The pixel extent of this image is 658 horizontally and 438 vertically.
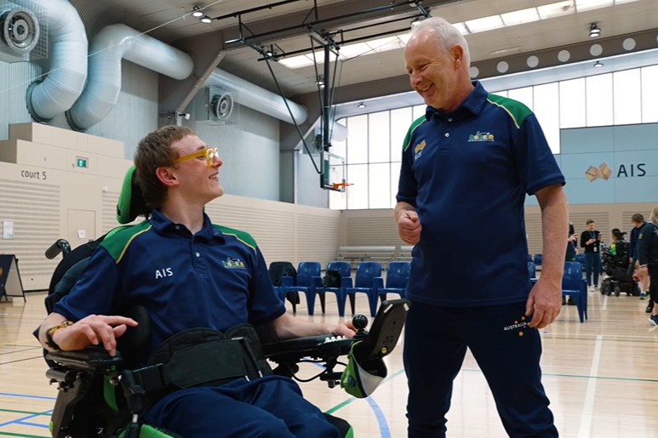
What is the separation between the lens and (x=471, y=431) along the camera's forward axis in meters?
3.20

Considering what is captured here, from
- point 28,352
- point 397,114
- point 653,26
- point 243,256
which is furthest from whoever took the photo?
point 397,114

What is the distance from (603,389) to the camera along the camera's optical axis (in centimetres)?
421

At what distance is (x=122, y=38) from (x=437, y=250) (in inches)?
501

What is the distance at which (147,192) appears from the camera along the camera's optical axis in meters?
2.01

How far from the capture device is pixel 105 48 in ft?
41.9

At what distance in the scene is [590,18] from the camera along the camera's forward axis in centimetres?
1712

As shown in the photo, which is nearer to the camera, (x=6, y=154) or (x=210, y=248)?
(x=210, y=248)

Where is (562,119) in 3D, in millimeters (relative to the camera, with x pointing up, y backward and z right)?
(3467, -21562, 8118)

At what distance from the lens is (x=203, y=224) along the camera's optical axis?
2.04 metres

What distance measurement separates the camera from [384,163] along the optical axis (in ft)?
77.8

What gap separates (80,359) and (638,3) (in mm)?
18271

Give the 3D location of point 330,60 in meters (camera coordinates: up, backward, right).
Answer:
(4.80, -18.78, 0.05)

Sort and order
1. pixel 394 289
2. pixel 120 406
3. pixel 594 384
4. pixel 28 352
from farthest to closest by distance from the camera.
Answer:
pixel 394 289 → pixel 28 352 → pixel 594 384 → pixel 120 406

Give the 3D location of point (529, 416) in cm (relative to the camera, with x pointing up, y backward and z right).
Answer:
(-58, -183, 59)

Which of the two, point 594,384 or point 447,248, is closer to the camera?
point 447,248

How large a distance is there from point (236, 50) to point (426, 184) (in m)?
15.6

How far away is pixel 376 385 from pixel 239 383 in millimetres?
407

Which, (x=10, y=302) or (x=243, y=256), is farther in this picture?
(x=10, y=302)

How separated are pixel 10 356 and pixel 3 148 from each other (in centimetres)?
723

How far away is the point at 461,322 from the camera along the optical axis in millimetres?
1933

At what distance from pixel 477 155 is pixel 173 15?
46.2 feet

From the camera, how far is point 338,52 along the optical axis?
48.9 ft
